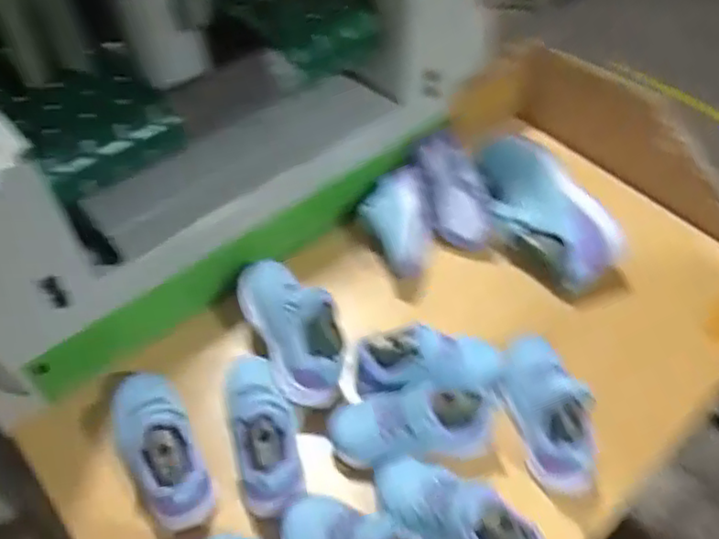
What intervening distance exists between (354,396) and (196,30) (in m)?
0.442

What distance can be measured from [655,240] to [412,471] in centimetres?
43.8

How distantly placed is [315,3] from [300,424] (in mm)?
471

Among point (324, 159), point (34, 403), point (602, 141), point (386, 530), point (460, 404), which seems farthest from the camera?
point (602, 141)

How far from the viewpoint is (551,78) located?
876 millimetres

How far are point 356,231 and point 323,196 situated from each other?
0.068 meters

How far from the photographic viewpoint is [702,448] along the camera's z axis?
4.540ft

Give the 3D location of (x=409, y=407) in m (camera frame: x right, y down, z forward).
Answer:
(0.051, 0.140, 0.651)

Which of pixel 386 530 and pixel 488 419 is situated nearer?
pixel 386 530

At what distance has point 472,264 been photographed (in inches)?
32.62

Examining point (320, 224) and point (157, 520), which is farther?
point (320, 224)

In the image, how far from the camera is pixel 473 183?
0.826 m

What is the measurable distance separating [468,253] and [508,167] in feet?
0.398

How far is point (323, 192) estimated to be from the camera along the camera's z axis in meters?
0.784

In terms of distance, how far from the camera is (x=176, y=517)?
1.974 feet

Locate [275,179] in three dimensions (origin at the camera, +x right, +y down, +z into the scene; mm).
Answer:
(-98, -105, 748)

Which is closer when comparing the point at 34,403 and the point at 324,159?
the point at 34,403

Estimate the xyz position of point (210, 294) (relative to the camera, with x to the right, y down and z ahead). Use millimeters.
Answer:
(-177, 29, 769)

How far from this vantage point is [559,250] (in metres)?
0.802

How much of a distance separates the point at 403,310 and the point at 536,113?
380 mm

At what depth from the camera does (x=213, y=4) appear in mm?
748

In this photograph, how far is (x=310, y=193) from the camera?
2.489 ft

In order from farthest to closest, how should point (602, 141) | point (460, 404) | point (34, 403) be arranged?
point (602, 141) → point (34, 403) → point (460, 404)
